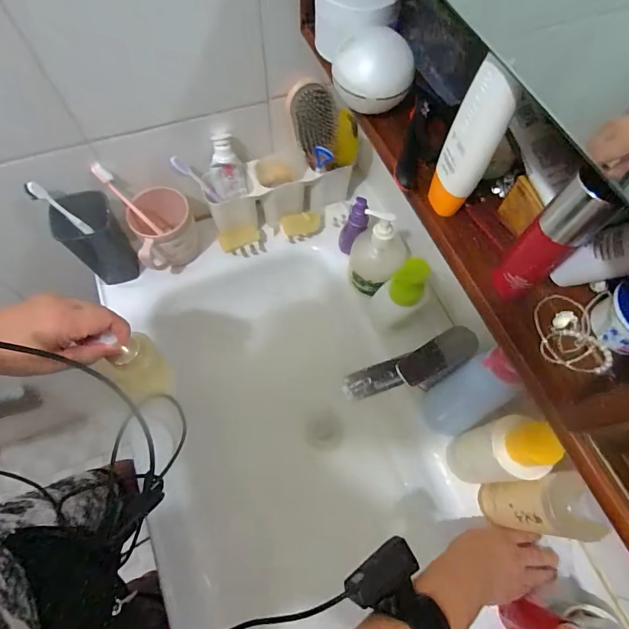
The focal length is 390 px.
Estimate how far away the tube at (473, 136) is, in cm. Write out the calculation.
Opposite edges: (506, 71), (435, 212)
Real size ≈ 11.5 cm
Apparent size = √((506 - 435)² + (212 - 71)²) = 158 px
Depth = focal length · real size / apparent size = 390 · 11.5 / 158 = 28.4 cm
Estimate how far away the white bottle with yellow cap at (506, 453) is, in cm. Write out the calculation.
Opposite edges: (446, 459), (565, 451)
Real size ≈ 14.4 cm
Apparent size = √((565 - 446)² + (459 - 451)²) = 119 px
Depth = focal length · real size / apparent size = 390 · 14.4 / 119 = 47.2 cm
